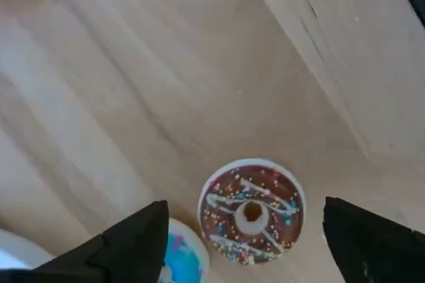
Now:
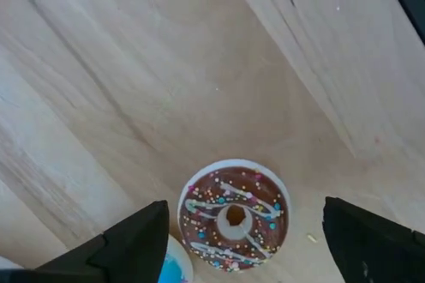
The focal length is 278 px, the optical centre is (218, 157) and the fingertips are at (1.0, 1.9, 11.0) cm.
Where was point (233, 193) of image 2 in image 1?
[253, 189]
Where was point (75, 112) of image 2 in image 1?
[106, 110]
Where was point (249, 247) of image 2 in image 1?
[265, 242]
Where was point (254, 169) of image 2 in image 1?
[272, 168]
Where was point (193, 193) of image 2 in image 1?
[214, 188]
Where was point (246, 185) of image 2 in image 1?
[265, 182]
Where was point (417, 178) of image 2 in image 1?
out of view
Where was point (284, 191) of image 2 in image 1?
[299, 190]
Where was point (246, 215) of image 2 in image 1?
[263, 212]
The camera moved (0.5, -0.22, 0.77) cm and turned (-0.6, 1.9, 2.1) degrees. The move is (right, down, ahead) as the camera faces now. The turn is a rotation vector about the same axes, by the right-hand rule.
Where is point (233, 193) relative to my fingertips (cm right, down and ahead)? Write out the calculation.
Match in image 1: (253, 189)
Lens distortion: small, but the parallax is too slight for a reliable depth
Depth: about 10.7 cm
Right of the camera = (x - centre x) * depth / focal length = (233 - 218) * 10.7 / 278 = 0.6 cm
Down from the camera = (y - centre y) * depth / focal length = (193 - 157) * 10.7 / 278 = 1.4 cm
Offset = (right, down, depth) - fingertips = (0.6, 1.4, 10.7) - (1.0, 1.9, 11.0) = (-0.4, -0.5, -0.3) cm
Between the fingers? yes
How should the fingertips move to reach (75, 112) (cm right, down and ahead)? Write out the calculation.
Match in image 1: (106, 110)
Lens distortion: small
With the camera's turn undone = (106, 110) rotated by (0.6, -1.9, -2.1) degrees = (93, 111)
Disparity in x = 93 - 75 = 18 px
Pixels from centre = 93 - 218 = -125 px
Depth = (focal length * move right - pixels from centre * move ahead) / disparity = (278 * 0.5 - (-125) * 0.77) / 18 = (139 - (-96.25)) / 18 = 235.25 / 18 = 13.1 cm
Right of the camera = (x - centre x) * depth / focal length = (75 - 218) * 13.1 / 278 = -6.7 cm
Down from the camera = (y - centre y) * depth / focal length = (112 - 157) * 13.1 / 278 = -2.1 cm
Offset = (right, down, depth) - fingertips = (-6.7, -2.1, 13.1) - (1.0, 1.9, 11.0) = (-7.7, -4.0, 2.1) cm
Between the fingers? no
